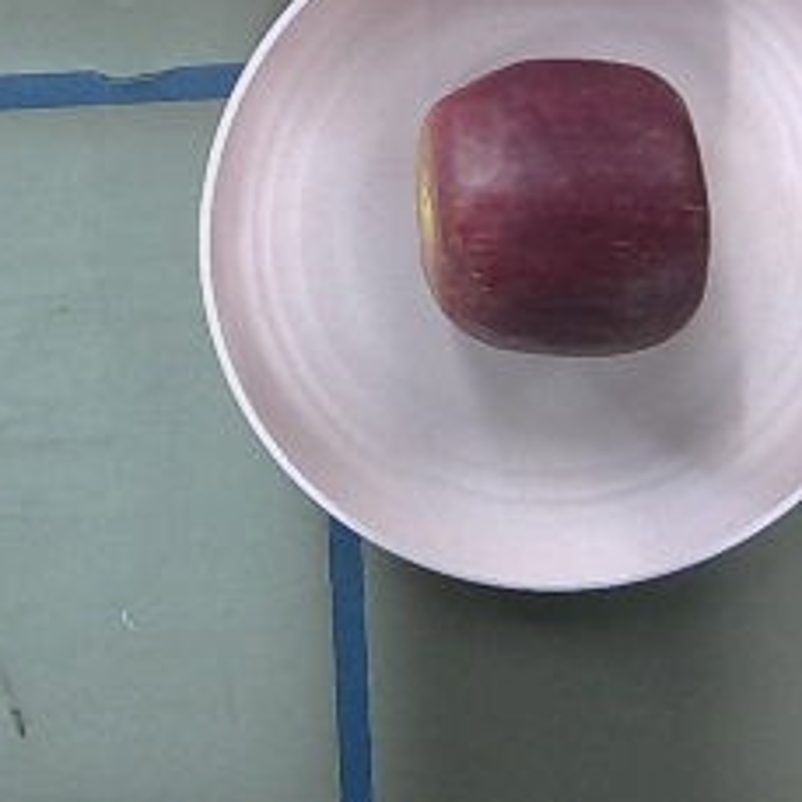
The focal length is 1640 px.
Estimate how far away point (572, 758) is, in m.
0.504
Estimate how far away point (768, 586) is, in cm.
49.3
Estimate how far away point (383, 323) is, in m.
0.470
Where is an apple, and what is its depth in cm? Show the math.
Location: (562, 180)
Edges: (563, 61), (563, 351)
Span in pixels = 351 - 61 = 290 px
True span ≈ 7.2 cm
Distance = focal length × true span / span in pixels = 1640 × 7.2 / 290 = 40.7 cm
